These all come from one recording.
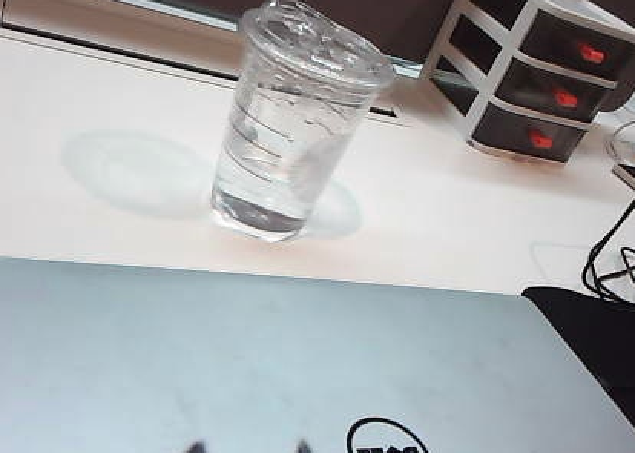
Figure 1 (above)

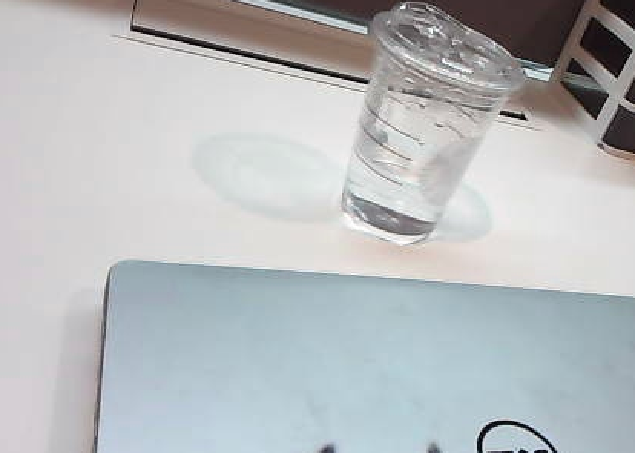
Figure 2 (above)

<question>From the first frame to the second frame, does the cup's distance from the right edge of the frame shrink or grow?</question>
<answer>shrink</answer>
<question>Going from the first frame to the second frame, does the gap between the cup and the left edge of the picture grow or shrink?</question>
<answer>grow</answer>
